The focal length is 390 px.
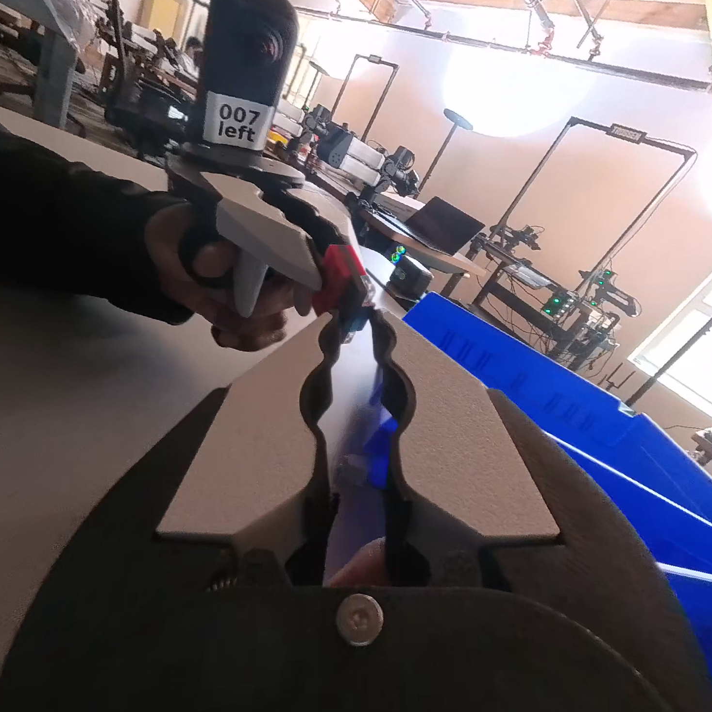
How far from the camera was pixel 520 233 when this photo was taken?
330.1cm

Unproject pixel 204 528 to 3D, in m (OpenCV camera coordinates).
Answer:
(-0.025, 0.028, 0.065)

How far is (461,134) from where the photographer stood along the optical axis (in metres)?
4.428

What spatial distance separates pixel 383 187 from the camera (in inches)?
60.29

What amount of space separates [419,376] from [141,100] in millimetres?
3871

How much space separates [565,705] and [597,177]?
433.5 cm

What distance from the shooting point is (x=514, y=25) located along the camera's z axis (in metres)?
4.040

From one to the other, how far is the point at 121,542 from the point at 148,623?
0.017 metres

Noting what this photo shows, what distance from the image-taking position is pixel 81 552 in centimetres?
6.2

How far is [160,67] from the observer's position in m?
3.418

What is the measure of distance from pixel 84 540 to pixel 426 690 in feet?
0.181

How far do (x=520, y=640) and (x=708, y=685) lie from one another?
2.4 centimetres

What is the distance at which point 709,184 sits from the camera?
3.035 metres

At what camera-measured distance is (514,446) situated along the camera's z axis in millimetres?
81

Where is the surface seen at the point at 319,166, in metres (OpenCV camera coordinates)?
(-0.183, -0.993, 2.027)

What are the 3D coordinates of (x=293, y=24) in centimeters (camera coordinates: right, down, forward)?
(-3.3, -17.7, 20.6)

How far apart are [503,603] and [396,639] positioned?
15 millimetres

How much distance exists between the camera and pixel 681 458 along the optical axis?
36.5 centimetres
